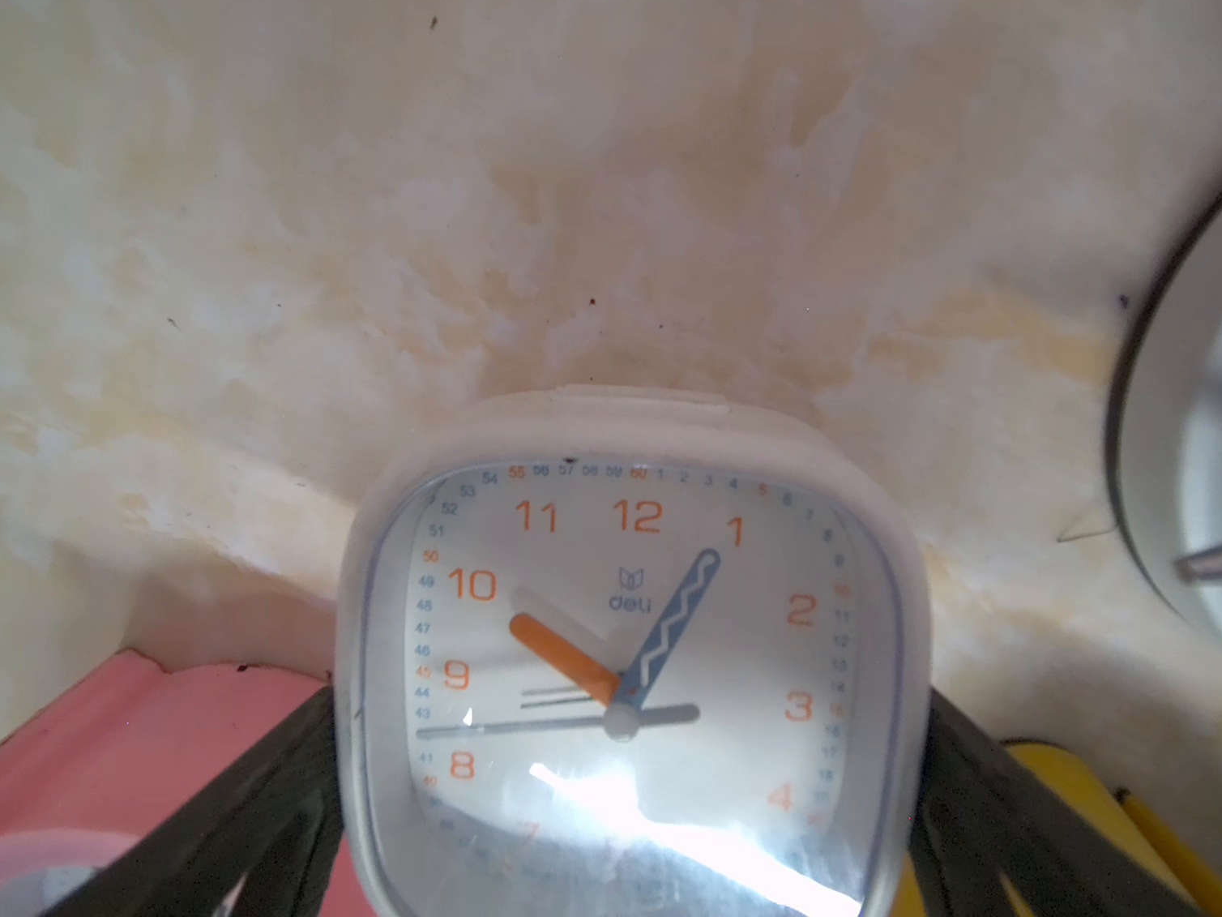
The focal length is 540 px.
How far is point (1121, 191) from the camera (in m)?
0.095
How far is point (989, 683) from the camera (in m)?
0.124
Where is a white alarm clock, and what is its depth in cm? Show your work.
Position in the image: (633, 587)
Edge pixels: (337, 651), (929, 651)
Size in the image = 929 − 337 = 592 px
Real size ≈ 8.7 cm
Depth = focal length × real size ÷ size in the image = 540 × 8.7 ÷ 592 = 7.9 cm
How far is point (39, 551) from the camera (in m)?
0.130
